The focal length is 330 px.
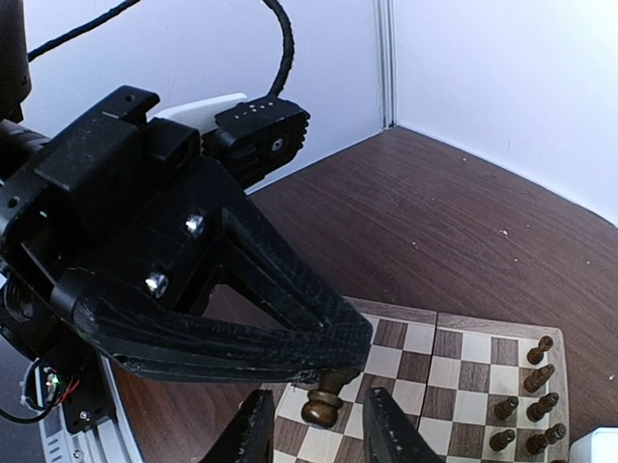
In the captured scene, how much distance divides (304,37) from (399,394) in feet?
1.959

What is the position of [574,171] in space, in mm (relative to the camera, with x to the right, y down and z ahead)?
(466, -103, 451)

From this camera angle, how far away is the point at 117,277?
70 mm

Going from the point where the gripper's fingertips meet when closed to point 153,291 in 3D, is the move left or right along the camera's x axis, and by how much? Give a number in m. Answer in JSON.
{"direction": "left", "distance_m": 0.041}

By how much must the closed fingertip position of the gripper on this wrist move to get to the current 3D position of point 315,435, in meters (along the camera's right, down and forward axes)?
(0.000, 0.116, 0.142)

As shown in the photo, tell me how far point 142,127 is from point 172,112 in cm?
4.2

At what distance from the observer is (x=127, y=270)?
0.073 meters

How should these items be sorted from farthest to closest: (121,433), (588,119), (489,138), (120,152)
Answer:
1. (489,138)
2. (588,119)
3. (121,433)
4. (120,152)

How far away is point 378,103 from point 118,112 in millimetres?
764

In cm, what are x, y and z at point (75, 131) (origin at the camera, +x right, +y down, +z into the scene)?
(-6.3, -2.6, 6.8)

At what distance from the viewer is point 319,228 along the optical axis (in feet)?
1.561

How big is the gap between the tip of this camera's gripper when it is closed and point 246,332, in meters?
0.036

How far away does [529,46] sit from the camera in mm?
416

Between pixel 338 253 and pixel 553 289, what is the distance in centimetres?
29.1

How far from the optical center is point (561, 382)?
0.224 meters

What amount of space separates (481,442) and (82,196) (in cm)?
29.9

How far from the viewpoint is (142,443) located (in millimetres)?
250

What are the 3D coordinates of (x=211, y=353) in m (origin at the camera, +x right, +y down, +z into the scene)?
(-0.025, 0.031, 0.075)

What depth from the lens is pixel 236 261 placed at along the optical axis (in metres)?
0.113

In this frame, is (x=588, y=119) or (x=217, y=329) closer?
(x=217, y=329)

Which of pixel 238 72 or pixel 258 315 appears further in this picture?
pixel 238 72

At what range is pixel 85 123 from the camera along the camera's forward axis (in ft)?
0.232

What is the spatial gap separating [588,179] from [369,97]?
51.2 centimetres

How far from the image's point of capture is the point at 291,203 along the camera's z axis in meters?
0.533

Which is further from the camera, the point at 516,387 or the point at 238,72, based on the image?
the point at 238,72

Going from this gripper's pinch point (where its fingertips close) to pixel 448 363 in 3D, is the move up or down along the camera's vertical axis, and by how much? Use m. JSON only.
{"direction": "down", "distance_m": 0.069}

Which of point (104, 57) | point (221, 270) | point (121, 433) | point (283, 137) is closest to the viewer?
point (221, 270)
